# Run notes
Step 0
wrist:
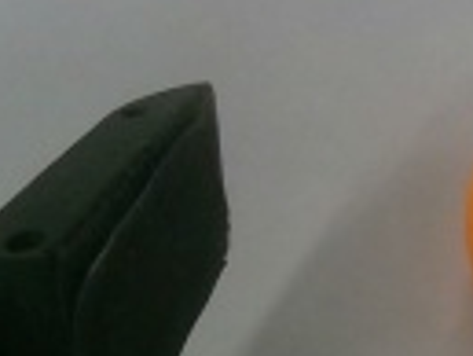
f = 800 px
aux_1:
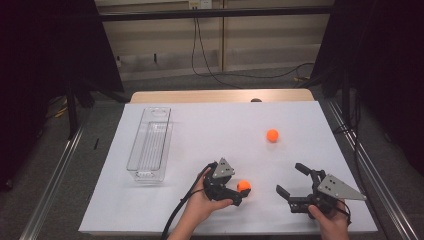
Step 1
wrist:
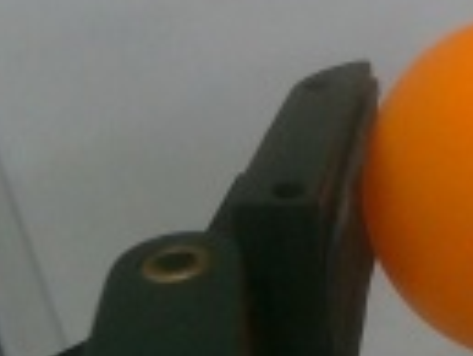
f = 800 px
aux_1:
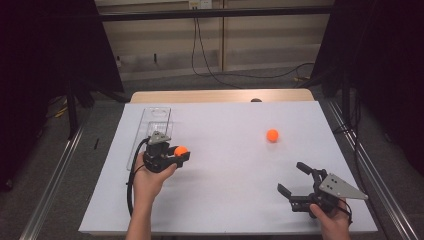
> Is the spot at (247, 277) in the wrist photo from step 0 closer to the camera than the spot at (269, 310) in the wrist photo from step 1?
No.
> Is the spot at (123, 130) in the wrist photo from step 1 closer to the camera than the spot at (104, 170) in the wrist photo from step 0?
No.
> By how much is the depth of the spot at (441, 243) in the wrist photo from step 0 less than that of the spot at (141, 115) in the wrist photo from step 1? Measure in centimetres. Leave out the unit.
8.0
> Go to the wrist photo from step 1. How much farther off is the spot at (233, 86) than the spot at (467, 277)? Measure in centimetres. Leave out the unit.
13.8
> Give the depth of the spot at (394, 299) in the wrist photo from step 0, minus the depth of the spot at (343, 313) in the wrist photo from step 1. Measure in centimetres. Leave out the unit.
4.9
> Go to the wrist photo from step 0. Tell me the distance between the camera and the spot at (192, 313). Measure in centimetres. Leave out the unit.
9.3
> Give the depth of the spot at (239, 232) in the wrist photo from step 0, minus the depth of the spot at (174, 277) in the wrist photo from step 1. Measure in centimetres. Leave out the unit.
6.7
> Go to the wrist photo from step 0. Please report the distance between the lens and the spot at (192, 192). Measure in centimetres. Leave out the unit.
9.1
